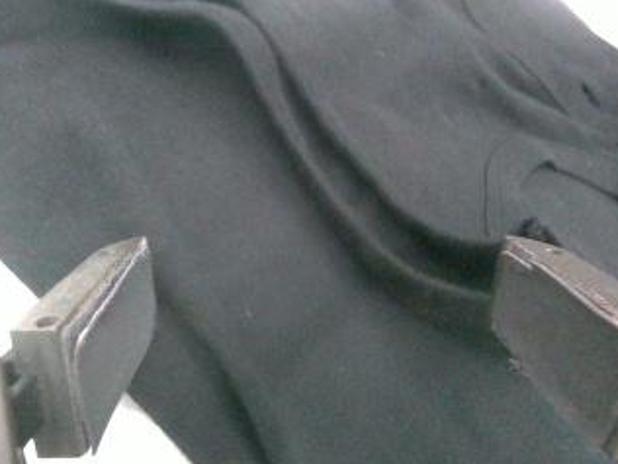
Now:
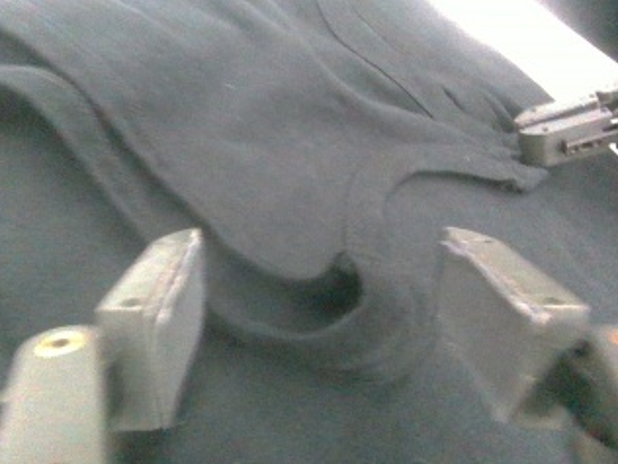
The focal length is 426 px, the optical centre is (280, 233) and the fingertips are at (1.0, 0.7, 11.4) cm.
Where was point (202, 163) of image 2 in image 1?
[357, 123]
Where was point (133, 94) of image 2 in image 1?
[307, 47]
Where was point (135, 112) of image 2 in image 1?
[307, 64]
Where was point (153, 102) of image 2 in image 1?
[320, 57]
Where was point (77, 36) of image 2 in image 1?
out of view
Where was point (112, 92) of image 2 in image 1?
[291, 42]
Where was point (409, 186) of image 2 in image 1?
[540, 177]
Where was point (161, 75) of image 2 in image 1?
[329, 34]
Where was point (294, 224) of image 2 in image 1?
[440, 196]
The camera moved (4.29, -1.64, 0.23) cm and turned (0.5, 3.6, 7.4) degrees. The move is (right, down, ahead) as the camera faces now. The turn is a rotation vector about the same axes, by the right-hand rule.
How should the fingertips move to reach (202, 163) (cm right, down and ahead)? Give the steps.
Same point in image 1: (357, 123)
Lens distortion: small
With the camera's turn undone = (357, 123) rotated by (-0.5, -3.6, -7.4) degrees = (315, 121)
Disparity in x = 315 - 202 = 113 px
Pixels from centre = 315 - 280 = 35 px
Depth = (focal length · move right - pixels from centre · move ahead) / disparity = (426 · 4.29 - 35 · 0.23) / 113 = (1827.54 - 8.05) / 113 = 1819.49 / 113 = 16.1 cm
Right of the camera = (x - centre x) · depth / focal length = (202 - 280) · 16.1 / 426 = -2.9 cm
Down from the camera = (y - centre y) · depth / focal length = (163 - 233) · 16.1 / 426 = -2.6 cm
Offset = (right, down, depth) - fingertips = (-2.9, -2.6, 16.1) - (1.0, 0.7, 11.4) = (-3.9, -3.3, 4.7) cm
If I closed now, would that point be between the fingertips? no
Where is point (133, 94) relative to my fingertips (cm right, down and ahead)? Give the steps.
Same point in image 1: (307, 47)
Lens distortion: small
With the camera's turn undone = (307, 47) rotated by (-0.5, -3.6, -7.4) degrees = (256, 51)
Disparity in x = 256 - 133 = 123 px
Pixels from centre = 256 - 280 = -24 px
Depth = (focal length · move right - pixels from centre · move ahead) / disparity = (426 · 4.29 - (-24) · 0.23) / 123 = (1827.54 - (-5.52)) / 123 = 1833.06 / 123 = 14.9 cm
Right of the camera = (x - centre x) · depth / focal length = (133 - 280) · 14.9 / 426 = -5.1 cm
Down from the camera = (y - centre y) · depth / focal length = (94 - 233) · 14.9 / 426 = -4.9 cm
Offset = (right, down, depth) - fingertips = (-5.1, -4.9, 14.9) - (1.0, 0.7, 11.4) = (-6.1, -5.6, 3.5) cm
If I closed now, would that point be between the fingertips? no
